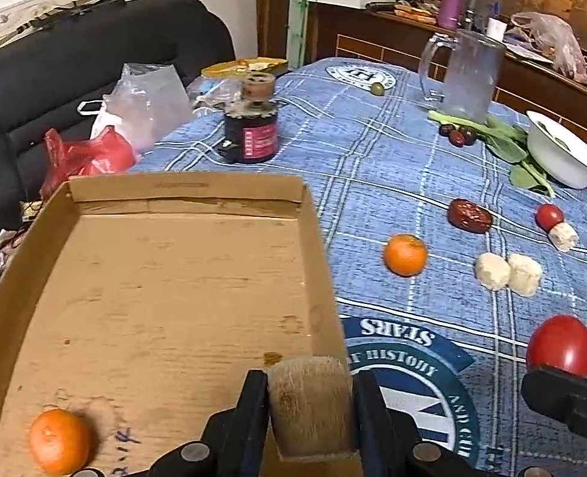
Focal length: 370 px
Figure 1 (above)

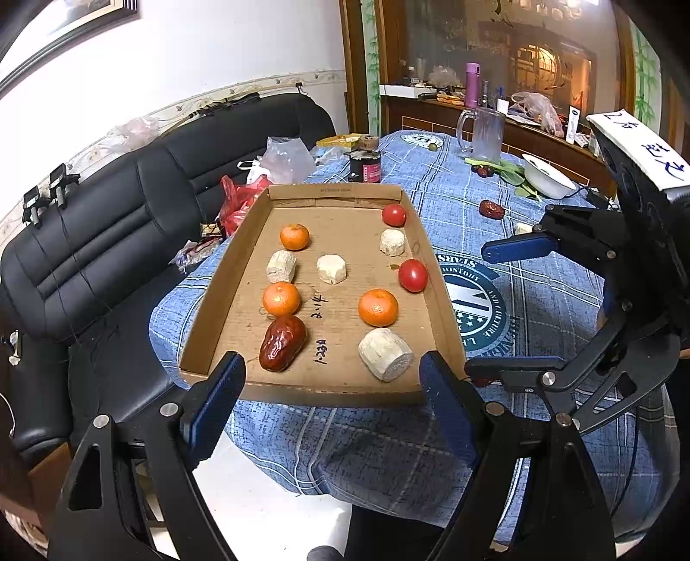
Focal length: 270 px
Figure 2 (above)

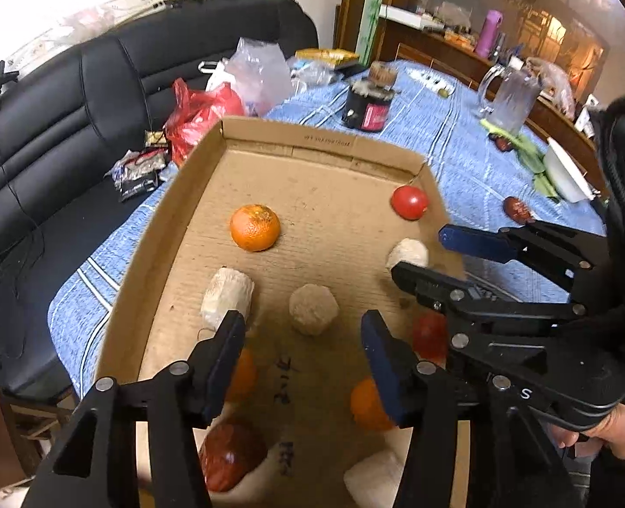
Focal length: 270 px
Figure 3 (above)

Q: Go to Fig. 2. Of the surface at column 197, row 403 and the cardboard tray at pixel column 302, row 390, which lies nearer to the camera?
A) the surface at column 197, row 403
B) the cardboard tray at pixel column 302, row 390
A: A)
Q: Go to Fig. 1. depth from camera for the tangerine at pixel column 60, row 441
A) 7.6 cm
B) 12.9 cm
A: B)
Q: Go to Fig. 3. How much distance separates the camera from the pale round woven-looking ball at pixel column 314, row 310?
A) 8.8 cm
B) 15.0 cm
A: B)
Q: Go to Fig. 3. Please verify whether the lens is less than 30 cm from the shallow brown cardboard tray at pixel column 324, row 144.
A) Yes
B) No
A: A)
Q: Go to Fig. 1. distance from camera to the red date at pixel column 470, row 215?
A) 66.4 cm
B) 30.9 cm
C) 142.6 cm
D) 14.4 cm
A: B)
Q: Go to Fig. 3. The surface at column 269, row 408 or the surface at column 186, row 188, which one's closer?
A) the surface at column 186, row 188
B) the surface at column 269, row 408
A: B)
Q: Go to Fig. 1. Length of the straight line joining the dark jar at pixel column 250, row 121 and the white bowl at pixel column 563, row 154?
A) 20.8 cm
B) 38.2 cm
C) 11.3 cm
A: B)
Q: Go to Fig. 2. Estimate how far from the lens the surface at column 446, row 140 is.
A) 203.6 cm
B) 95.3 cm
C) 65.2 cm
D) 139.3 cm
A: C)
